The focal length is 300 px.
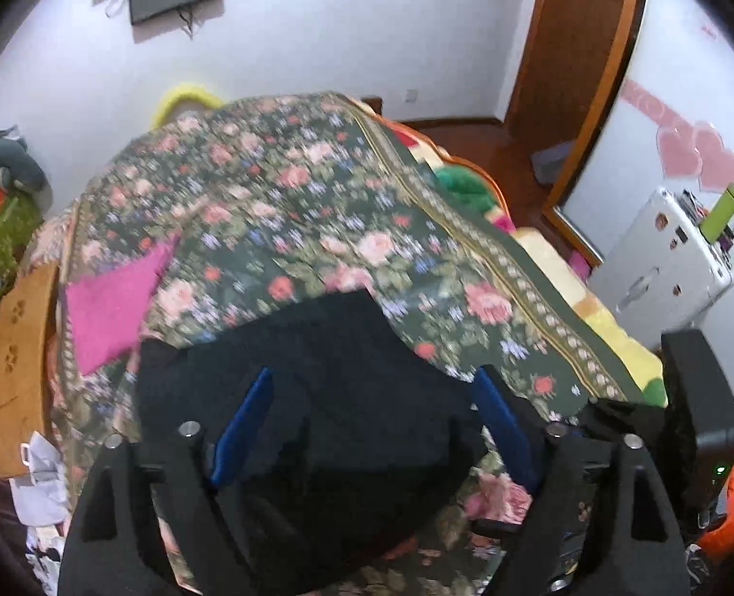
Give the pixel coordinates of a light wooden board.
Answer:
(21, 365)

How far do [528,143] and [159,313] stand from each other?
2256mm

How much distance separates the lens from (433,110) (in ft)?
5.39

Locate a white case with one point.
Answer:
(661, 268)

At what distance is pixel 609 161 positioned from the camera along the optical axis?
32.03 inches

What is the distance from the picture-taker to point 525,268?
32.1 centimetres

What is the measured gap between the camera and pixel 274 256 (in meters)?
0.34

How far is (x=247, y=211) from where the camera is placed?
1.250ft

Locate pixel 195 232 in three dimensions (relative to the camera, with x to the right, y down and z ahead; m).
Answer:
(-0.234, -0.087, 0.347)

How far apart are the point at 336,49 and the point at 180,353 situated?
153.2cm

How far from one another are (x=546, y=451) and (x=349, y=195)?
17.63 inches

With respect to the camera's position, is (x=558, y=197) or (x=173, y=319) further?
(x=558, y=197)

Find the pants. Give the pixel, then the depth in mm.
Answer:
[323,413], 208 mm

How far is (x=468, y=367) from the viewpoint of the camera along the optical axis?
0.877 ft

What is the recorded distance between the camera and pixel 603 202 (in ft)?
3.04

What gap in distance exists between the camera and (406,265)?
35.8 cm

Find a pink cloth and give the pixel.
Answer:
(113, 308)

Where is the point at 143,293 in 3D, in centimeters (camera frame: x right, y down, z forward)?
(-35.1, -0.4, 36.4)

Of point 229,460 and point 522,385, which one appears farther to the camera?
point 522,385

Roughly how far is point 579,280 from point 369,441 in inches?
13.60

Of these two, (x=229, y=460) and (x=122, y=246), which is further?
(x=122, y=246)
